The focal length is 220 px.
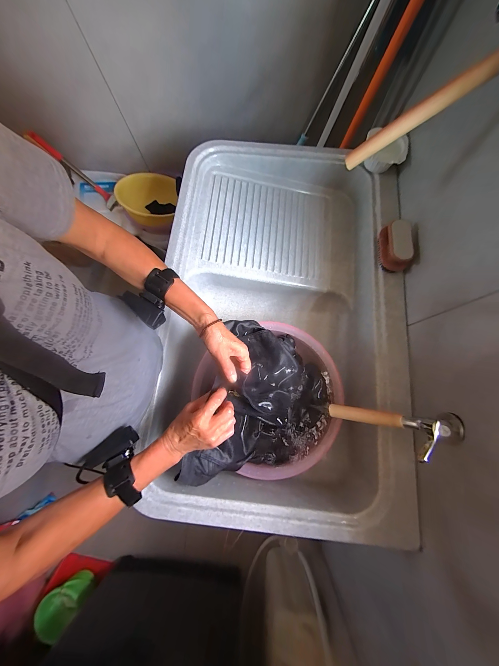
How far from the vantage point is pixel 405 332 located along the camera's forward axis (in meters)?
0.496

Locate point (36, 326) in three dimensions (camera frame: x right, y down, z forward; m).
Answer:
(-0.190, -0.006, 0.196)

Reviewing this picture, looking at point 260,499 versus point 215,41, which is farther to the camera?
point 215,41

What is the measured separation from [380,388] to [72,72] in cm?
137.9

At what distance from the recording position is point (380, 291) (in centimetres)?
50.1

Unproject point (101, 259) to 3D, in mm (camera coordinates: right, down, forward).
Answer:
(-223, -111, 332)

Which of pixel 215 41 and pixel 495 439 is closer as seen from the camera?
pixel 495 439

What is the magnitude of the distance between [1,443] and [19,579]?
7.52 inches

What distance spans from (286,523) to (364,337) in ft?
1.350

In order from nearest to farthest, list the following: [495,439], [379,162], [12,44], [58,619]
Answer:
[495,439], [379,162], [12,44], [58,619]

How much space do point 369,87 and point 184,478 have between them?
1104 millimetres

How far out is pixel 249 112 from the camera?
100.4cm

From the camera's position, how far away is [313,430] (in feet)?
1.669

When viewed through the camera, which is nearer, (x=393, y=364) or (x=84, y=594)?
(x=393, y=364)

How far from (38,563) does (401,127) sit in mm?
743

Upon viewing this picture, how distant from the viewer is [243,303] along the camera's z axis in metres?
0.696

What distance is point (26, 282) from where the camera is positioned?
184 mm

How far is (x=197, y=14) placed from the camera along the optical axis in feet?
2.470

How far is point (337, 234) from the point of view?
2.137ft

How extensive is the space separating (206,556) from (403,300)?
1.480m

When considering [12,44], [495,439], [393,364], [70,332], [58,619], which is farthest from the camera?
[58,619]

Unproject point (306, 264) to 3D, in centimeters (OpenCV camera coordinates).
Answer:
(16.0, -19.1, 61.8)

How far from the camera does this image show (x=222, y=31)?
0.777 m
